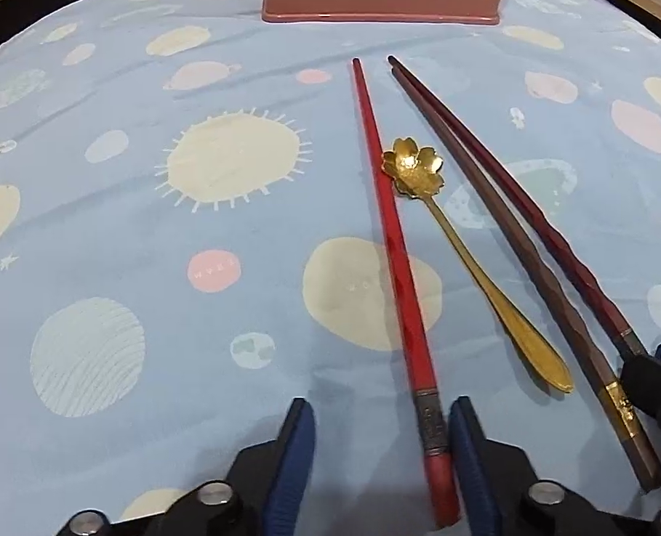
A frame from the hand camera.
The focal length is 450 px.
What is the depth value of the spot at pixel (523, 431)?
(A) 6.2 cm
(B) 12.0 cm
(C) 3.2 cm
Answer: (B)
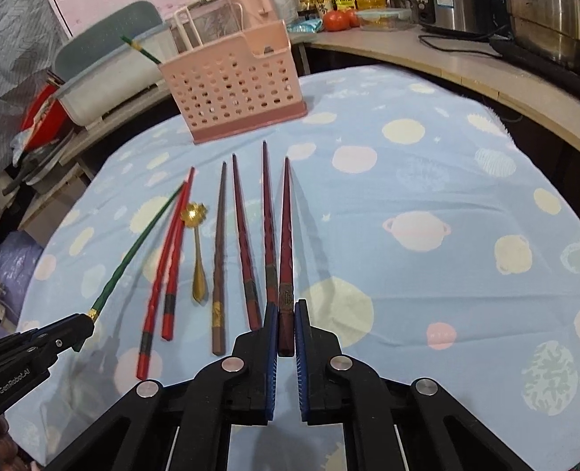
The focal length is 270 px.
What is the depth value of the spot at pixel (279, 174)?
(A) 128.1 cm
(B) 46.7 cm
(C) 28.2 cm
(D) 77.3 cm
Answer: (C)
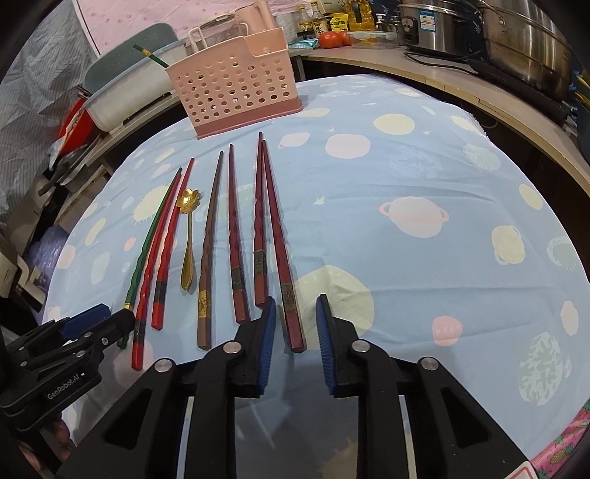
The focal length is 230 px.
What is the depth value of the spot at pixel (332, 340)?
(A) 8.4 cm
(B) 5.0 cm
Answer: (A)
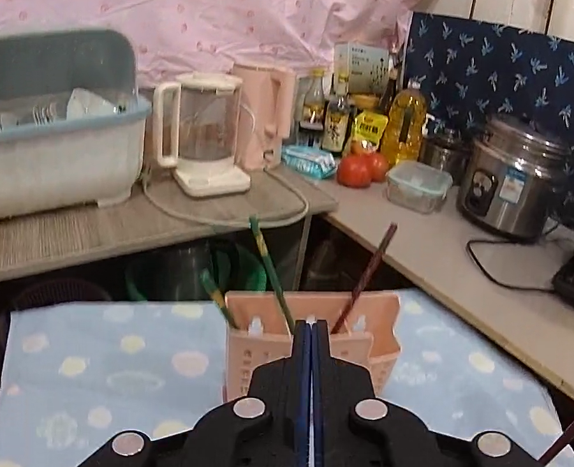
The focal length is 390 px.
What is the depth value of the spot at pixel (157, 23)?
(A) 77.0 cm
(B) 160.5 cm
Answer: (A)
